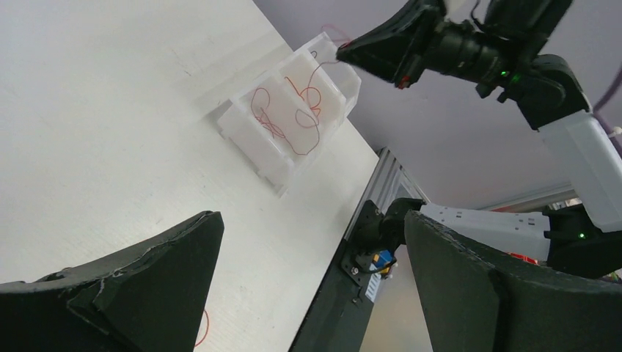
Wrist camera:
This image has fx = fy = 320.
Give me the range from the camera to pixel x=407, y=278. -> 74.5 cm
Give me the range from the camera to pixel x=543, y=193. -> 79.1 cm
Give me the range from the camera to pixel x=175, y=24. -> 54.7 cm
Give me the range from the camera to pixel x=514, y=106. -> 69.2 cm
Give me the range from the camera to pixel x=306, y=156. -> 59.2 cm
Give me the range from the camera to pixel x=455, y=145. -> 80.7 cm
